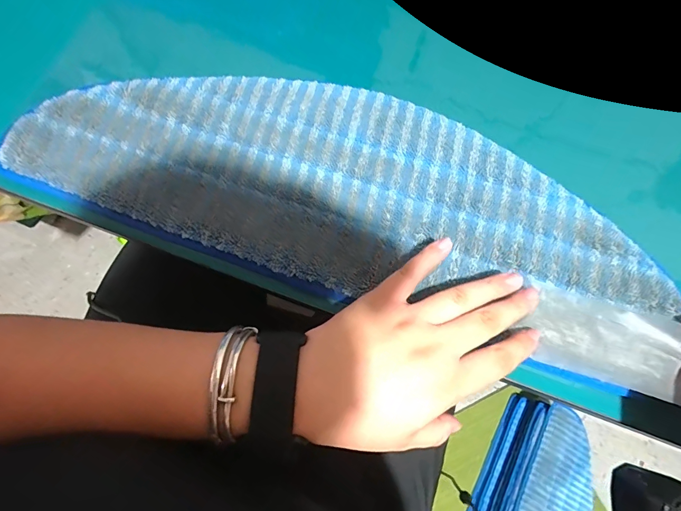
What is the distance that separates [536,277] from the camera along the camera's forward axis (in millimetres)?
262

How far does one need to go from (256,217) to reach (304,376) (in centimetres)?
12.0

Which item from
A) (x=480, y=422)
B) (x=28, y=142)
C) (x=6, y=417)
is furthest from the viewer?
(x=480, y=422)

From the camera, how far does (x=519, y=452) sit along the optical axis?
2.770 ft

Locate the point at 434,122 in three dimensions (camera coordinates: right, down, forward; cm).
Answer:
(7.3, -10.4, 29.0)

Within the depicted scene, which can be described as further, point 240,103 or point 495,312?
point 240,103

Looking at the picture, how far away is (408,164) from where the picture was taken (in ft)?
0.915

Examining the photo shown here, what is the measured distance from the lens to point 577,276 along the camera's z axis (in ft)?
0.861

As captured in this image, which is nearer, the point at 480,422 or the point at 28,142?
the point at 28,142

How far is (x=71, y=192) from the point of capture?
26.6cm

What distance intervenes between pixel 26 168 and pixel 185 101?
0.122 metres

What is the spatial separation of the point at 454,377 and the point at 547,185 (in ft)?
0.558

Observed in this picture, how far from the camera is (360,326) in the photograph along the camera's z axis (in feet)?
0.699

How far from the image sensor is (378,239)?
26.1cm

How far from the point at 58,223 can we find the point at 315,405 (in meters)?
1.072

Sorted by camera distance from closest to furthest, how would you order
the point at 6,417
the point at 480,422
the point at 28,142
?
the point at 6,417 → the point at 28,142 → the point at 480,422

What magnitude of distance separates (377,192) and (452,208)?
5.5 cm

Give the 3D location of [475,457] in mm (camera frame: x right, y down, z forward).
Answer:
(329, 492, 917)

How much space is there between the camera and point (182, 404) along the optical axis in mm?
187

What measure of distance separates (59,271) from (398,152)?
0.980 meters

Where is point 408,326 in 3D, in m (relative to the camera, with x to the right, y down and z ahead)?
(0.039, 0.040, 0.214)

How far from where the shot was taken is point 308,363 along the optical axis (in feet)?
0.651

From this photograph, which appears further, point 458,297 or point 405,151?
point 405,151
